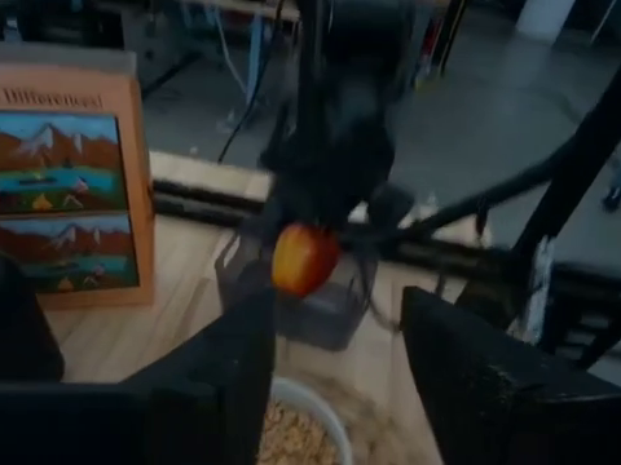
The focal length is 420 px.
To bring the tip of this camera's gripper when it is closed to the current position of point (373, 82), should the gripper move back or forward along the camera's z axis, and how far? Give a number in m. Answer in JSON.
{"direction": "forward", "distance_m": 0.233}

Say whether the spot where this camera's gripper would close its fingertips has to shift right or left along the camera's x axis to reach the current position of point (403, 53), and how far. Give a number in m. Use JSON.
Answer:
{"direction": "right", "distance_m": 0.068}

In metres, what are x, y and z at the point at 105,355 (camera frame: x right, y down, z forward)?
(-0.240, 0.145, 0.485)

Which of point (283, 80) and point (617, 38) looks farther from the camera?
point (617, 38)

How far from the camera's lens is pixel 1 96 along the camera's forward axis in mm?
361

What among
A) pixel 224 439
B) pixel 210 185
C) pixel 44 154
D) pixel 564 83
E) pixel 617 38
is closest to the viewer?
pixel 224 439

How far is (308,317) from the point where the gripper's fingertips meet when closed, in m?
0.417

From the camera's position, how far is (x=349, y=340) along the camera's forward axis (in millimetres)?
558

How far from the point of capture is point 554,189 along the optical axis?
0.581m

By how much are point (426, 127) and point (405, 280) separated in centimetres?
297.2

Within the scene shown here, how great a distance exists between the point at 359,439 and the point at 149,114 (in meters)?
2.896

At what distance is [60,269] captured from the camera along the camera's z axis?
484 mm

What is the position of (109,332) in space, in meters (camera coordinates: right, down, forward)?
(-0.247, 0.123, 0.511)

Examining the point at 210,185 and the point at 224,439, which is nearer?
the point at 224,439

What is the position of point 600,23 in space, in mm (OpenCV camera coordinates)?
(3900, -2805, 5598)

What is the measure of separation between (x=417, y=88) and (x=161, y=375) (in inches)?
173.71

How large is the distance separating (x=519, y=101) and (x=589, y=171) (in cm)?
427.5

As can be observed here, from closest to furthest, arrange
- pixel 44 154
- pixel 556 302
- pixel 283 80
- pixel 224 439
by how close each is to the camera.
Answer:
pixel 224 439
pixel 44 154
pixel 556 302
pixel 283 80

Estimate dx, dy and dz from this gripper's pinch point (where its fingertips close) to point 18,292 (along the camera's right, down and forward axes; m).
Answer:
(-0.259, 0.031, 0.244)

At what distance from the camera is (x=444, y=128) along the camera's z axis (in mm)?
3415

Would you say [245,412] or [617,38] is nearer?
[245,412]

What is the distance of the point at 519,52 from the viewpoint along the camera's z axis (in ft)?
18.444

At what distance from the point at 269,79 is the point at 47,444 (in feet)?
12.458

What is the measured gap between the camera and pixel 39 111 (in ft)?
1.236

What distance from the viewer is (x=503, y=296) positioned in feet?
2.125

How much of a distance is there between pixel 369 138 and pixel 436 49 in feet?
16.185

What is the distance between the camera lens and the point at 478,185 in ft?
9.091
